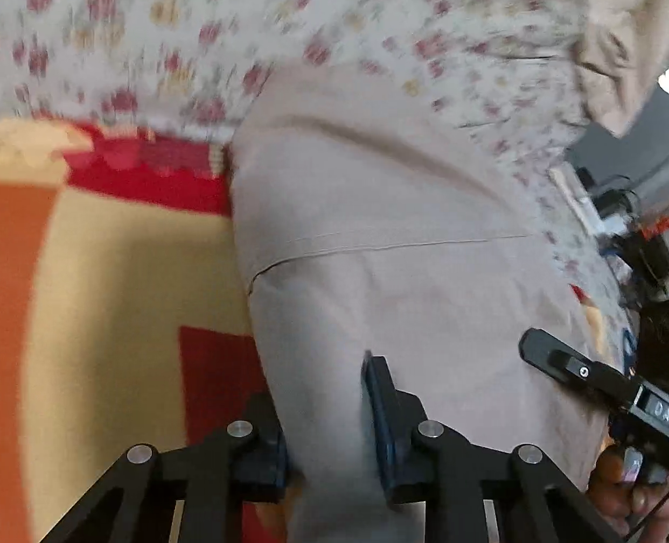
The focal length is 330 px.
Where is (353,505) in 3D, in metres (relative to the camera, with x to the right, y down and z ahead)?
(0.005, 0.065, 0.075)

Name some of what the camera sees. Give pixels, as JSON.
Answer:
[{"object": "large beige garment", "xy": [380, 238]}, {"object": "floral bedsheet", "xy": [175, 18]}]

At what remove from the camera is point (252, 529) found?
107 mm

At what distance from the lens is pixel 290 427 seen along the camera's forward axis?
0.287 feet

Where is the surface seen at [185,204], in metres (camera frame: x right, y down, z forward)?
(-0.105, -0.048, 0.215)

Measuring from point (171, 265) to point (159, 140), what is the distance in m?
0.131

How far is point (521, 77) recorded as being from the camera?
0.386m

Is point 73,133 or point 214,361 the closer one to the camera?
point 214,361

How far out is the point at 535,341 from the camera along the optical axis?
6.17 inches

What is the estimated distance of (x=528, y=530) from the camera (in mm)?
43

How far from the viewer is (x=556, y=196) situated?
479mm

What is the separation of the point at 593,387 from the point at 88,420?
248mm

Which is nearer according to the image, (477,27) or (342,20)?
(342,20)

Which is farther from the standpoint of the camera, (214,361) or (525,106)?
(525,106)

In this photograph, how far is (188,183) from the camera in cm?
23.0

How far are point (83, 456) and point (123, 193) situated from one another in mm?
169

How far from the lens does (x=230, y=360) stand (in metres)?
0.165

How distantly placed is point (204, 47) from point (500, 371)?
0.301 metres
